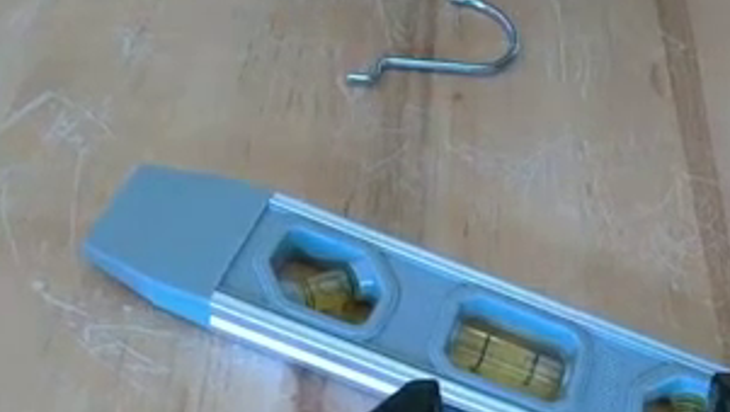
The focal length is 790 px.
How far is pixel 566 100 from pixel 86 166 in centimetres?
16.2

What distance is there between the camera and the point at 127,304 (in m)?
0.218

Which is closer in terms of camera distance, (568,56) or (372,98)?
(372,98)

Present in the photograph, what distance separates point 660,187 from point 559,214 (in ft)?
0.142

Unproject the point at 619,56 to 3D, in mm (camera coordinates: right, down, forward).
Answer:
(102, -60, 308)

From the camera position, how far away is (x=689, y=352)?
22.6 centimetres

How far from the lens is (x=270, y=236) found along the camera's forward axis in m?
0.218

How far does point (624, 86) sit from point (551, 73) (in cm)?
3.0

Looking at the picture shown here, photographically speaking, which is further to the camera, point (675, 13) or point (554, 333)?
point (675, 13)

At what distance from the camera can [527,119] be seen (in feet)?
0.917

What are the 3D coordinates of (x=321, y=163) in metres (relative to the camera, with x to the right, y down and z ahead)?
(-0.012, -0.013, 0.256)

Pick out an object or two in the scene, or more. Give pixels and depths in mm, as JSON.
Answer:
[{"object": "silver level bar", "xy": [430, 335], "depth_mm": 205}, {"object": "small metal hook", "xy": [474, 69], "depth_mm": 290}]

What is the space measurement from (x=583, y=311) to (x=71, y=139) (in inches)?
6.29

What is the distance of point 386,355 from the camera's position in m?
0.200

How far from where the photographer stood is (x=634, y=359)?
207 millimetres

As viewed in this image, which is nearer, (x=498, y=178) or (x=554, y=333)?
(x=554, y=333)

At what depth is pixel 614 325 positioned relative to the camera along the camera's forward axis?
211mm

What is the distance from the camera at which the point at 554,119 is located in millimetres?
281
